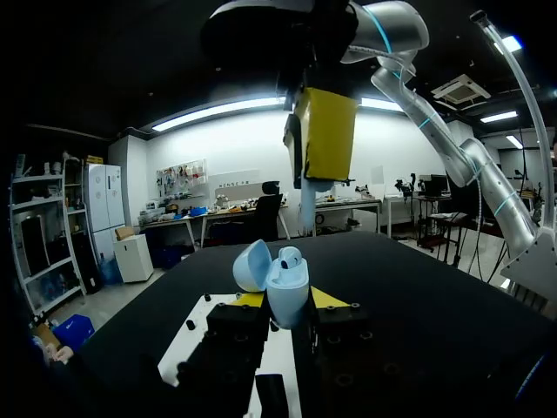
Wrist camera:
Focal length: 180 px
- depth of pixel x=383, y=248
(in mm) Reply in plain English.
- Pixel x=383, y=248 lies at roughly 475 mm from the camera.
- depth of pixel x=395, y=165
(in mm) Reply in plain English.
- Pixel x=395, y=165 lies at roughly 2972 mm from the camera.
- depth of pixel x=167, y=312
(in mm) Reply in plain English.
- Pixel x=167, y=312 lies at roughly 239 mm from the camera.
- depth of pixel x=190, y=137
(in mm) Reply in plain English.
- Pixel x=190, y=137 lies at roughly 2855 mm from the camera.
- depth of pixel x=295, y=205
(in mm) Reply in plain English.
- Pixel x=295, y=205 lies at roughly 3038 mm from the camera.
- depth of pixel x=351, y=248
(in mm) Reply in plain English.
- Pixel x=351, y=248 lies at roughly 514 mm from the camera.
